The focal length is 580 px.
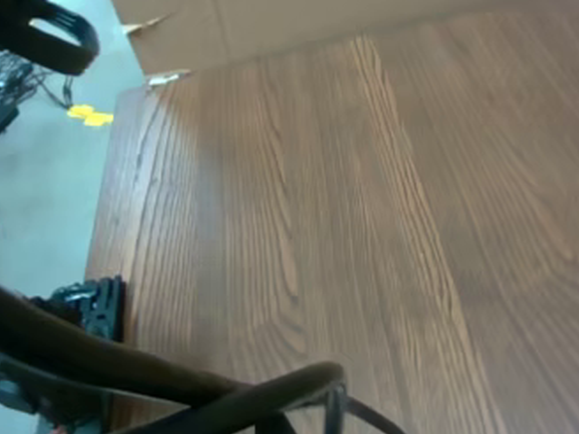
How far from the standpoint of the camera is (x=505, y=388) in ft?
1.730

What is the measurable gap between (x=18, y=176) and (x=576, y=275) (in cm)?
210.7

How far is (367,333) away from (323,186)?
214mm

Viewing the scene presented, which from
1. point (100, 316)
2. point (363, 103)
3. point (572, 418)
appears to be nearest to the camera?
point (572, 418)

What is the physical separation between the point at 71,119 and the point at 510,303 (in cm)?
219.0

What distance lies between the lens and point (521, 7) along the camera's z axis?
0.897 m

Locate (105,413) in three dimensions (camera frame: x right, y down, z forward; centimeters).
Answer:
(-17.6, 18.8, 53.6)

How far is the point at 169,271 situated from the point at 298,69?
398 mm

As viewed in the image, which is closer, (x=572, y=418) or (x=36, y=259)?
(x=572, y=418)

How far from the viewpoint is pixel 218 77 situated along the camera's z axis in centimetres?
92.7

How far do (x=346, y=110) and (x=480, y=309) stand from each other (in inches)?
13.89

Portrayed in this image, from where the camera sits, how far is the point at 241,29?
0.922 metres

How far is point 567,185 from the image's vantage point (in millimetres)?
663

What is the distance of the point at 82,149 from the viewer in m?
2.217

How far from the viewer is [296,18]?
0.924m

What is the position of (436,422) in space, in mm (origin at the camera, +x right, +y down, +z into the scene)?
(129, 182, 518)

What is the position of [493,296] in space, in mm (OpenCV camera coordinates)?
(202, 80, 589)

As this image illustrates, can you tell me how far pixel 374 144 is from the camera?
0.762 m

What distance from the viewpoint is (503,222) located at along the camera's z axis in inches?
25.43

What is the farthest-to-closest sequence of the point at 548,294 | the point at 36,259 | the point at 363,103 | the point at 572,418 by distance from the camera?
1. the point at 36,259
2. the point at 363,103
3. the point at 548,294
4. the point at 572,418

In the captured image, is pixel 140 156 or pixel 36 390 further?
pixel 140 156

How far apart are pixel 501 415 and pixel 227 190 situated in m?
0.416

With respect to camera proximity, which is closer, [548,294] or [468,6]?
[548,294]
